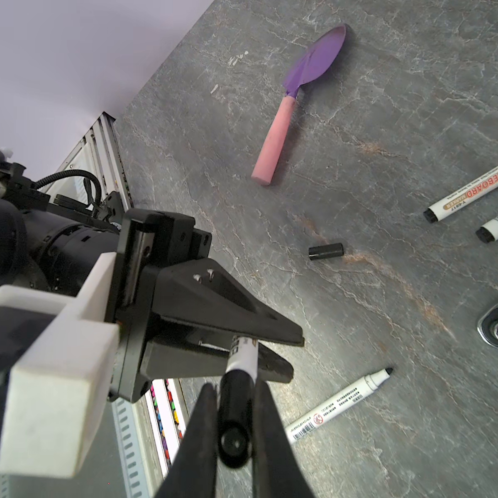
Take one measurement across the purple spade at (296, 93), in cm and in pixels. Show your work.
Real size ~ 19.6 cm
Edge pixels: (252, 178), (330, 29)
Size in the image = sqrt((330 - 252)**2 + (178 - 29)**2) = 168 px
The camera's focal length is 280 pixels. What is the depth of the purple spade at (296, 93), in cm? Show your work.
Depth = focal length * real size / size in the image = 280 * 19.6 / 168 = 32.7 cm
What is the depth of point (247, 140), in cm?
39.0
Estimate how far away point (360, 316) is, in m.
0.271
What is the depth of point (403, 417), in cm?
23.8
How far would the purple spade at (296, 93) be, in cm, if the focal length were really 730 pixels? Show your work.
Depth = focal length * real size / size in the image = 730 * 19.6 / 168 = 85.2 cm
